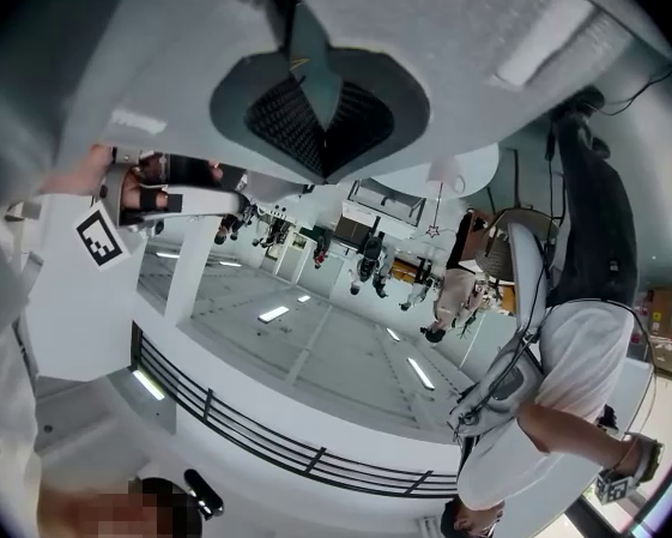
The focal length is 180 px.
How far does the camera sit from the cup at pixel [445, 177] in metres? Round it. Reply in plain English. The camera is separated from the cup at pixel [445, 177] by 0.4 m.
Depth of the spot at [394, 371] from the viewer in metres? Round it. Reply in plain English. The distance between the lens and the spot at [394, 371] is 3.6 m.
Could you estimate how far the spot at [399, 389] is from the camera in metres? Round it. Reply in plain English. The estimated depth of the spot at [399, 389] from the camera is 2.9 m.
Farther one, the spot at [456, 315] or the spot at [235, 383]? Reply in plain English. Comparing how far the spot at [456, 315] and the spot at [235, 383] are from the camera, the farther is the spot at [456, 315].
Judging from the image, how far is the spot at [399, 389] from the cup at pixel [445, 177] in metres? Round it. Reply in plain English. The 3D distance between the spot at [399, 389] and the cup at pixel [445, 177] comes to 3.7 m.
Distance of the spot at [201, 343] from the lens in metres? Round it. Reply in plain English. The depth of the spot at [201, 343] is 1.7 m.
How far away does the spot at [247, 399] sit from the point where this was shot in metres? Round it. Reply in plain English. The spot at [247, 399] is at a depth of 1.5 m.
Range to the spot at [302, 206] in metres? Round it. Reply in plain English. The spot at [302, 206] has a depth from the camera of 4.3 m.
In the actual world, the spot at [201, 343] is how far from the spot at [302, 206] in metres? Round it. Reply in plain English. The estimated distance from the spot at [302, 206] to the spot at [201, 343] is 3.6 m.
